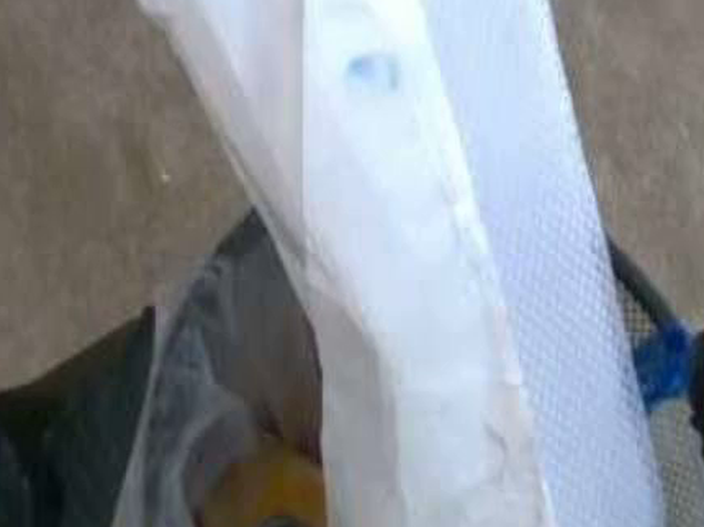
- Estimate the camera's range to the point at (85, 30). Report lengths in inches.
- 25.4 in
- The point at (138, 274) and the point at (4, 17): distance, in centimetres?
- 18.9 cm
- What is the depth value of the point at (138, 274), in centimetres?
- 57.6 cm
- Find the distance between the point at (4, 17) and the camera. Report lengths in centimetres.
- 62.5 cm
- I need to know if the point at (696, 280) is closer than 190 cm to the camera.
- Yes
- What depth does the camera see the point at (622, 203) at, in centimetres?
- 78.2 cm
